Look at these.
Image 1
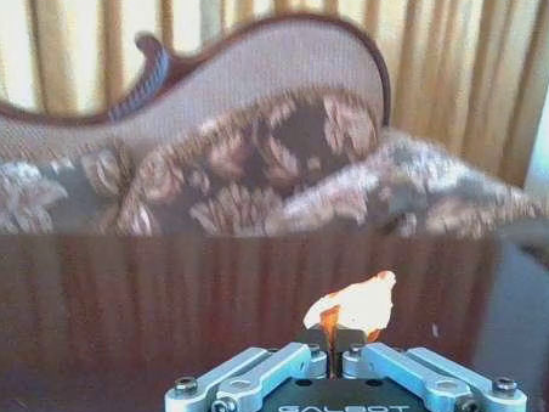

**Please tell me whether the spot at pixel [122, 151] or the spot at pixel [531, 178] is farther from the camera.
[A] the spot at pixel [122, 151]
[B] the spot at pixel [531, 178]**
B

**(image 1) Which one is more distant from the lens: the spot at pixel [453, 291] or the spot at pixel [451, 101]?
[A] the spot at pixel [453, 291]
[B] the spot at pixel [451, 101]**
B

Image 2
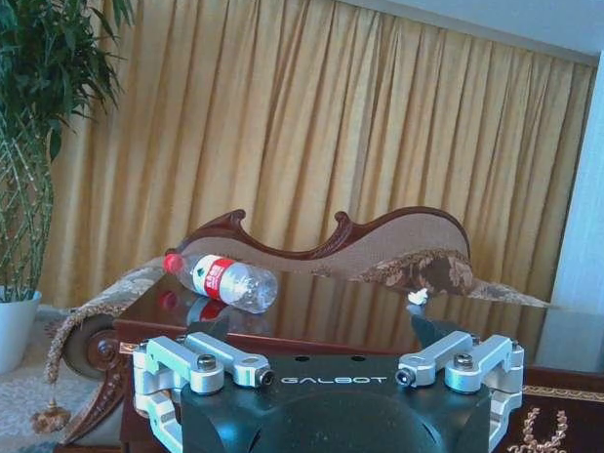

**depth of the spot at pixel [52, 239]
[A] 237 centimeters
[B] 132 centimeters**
A

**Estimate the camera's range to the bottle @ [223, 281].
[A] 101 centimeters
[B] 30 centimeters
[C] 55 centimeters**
C

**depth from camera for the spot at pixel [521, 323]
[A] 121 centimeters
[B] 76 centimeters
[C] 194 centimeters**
B

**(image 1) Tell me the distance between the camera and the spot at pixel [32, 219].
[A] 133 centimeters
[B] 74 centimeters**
A

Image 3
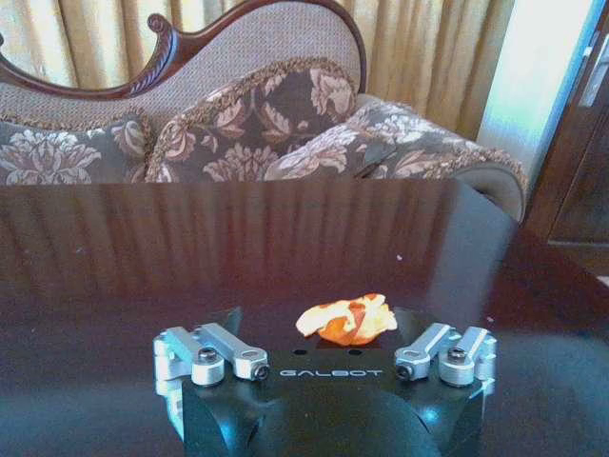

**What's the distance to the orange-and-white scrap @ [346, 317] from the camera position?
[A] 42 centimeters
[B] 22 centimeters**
B

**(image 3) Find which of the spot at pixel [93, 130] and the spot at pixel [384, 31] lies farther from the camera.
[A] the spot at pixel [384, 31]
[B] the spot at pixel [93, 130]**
A

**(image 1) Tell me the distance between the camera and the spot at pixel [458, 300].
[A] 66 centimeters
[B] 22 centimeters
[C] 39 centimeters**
C

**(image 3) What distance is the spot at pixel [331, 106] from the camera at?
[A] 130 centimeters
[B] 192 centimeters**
A

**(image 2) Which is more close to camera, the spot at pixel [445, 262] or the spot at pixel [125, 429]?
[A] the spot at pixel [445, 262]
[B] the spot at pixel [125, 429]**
B

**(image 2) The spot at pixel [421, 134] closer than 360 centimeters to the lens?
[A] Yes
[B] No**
A

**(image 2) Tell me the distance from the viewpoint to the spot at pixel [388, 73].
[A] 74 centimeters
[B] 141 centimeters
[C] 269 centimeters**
C

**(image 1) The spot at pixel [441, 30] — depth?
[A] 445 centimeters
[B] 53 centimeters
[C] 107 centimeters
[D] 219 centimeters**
D

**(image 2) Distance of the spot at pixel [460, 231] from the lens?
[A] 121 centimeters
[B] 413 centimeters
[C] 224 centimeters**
C

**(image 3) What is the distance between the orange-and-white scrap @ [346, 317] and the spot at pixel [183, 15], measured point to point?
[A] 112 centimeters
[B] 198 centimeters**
B

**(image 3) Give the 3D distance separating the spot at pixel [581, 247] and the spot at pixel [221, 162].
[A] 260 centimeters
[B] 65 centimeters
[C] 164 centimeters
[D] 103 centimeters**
C

